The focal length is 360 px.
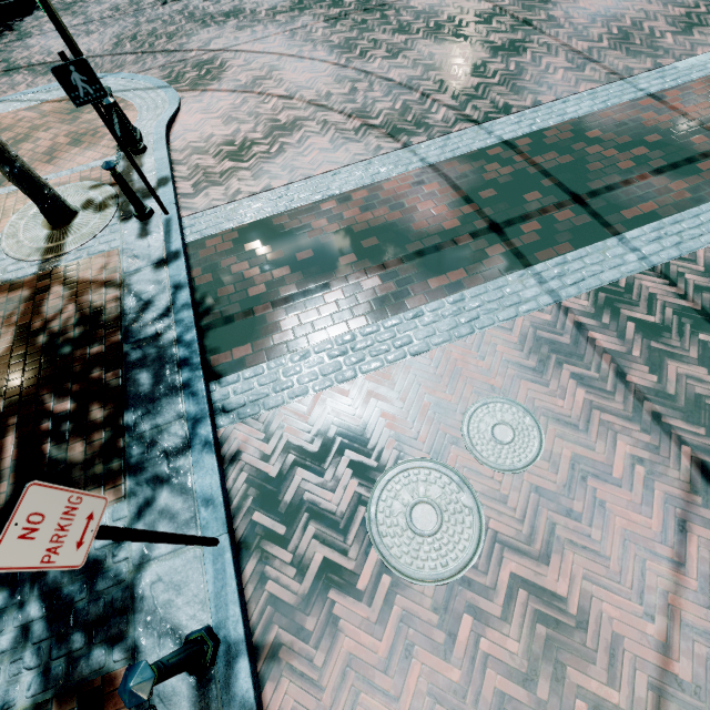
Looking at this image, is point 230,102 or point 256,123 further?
point 230,102

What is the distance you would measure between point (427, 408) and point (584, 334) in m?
1.99

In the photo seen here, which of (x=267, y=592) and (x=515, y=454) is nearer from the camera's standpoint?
(x=267, y=592)

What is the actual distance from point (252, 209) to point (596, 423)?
5412mm

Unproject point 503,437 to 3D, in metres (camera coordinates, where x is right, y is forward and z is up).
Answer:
(1.46, 3.49, -0.81)

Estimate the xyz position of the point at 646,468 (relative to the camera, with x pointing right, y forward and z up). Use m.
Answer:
(2.66, 3.25, -1.04)

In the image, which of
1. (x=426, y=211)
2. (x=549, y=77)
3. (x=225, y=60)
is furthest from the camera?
(x=225, y=60)

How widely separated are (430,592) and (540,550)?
100 centimetres

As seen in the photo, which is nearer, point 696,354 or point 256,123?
point 696,354

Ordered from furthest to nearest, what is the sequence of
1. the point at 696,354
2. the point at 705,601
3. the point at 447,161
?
the point at 447,161
the point at 696,354
the point at 705,601

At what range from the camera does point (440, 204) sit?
5.25 meters

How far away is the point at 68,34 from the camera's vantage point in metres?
5.33

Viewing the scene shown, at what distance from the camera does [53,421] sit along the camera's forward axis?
395 centimetres

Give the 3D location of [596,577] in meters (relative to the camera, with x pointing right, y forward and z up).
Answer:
(1.96, 2.88, -1.81)

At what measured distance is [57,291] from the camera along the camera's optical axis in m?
4.96

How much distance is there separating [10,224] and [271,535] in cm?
663

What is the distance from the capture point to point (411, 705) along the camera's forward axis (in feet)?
8.59

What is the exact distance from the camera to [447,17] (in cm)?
848

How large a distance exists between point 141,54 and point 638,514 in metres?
13.6

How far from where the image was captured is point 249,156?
6328mm

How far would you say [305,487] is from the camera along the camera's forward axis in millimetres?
3447

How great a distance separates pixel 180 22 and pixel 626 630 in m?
15.4

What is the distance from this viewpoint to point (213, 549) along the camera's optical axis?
311 cm
